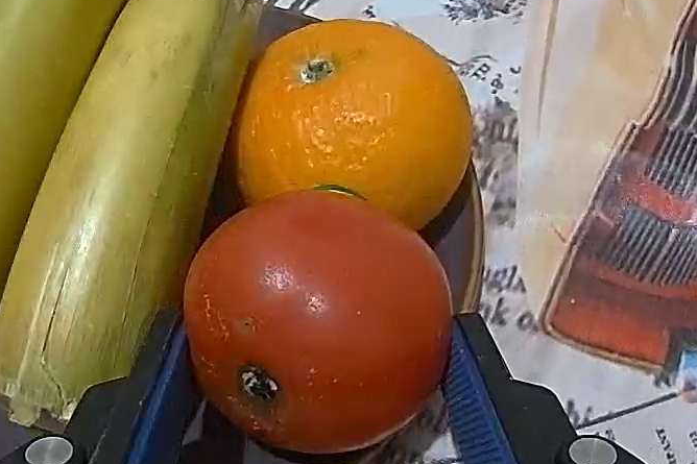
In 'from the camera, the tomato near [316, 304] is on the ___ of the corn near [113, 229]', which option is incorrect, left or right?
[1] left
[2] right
[1]
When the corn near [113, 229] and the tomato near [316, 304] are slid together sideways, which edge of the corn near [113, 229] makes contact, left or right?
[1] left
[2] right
[2]
